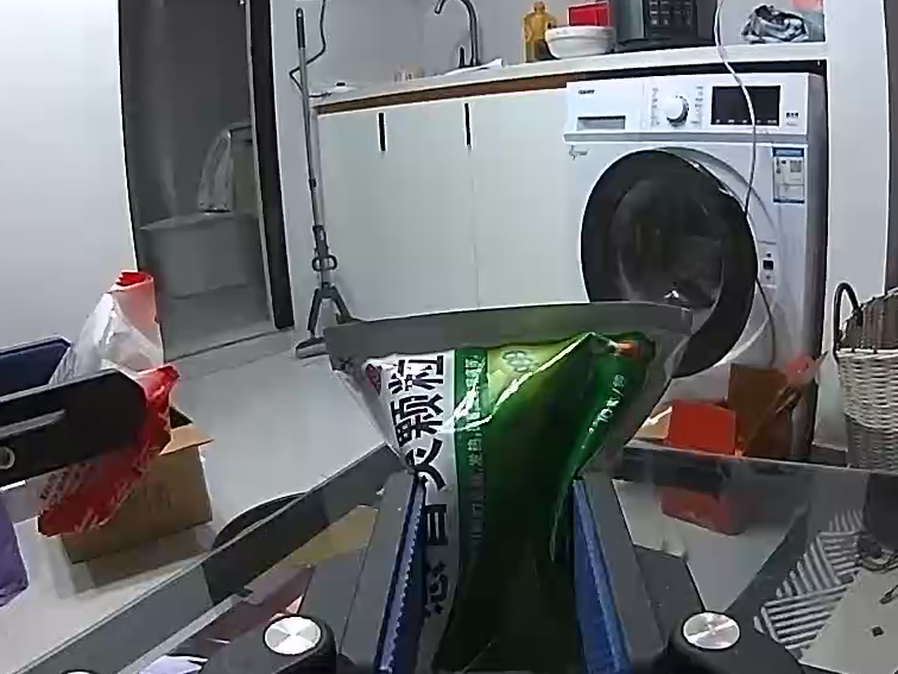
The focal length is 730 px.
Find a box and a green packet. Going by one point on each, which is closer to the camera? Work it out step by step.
Box: at (168, 501), depth: about 128.7 cm
Green packet: at (492, 404), depth: about 11.7 cm
Comparison: 11.7 < 128.7
Closer: green packet
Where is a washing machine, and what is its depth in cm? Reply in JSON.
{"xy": [696, 178], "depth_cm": 136.2}
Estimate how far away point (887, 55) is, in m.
1.139
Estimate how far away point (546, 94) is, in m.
1.741
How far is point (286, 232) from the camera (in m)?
2.438
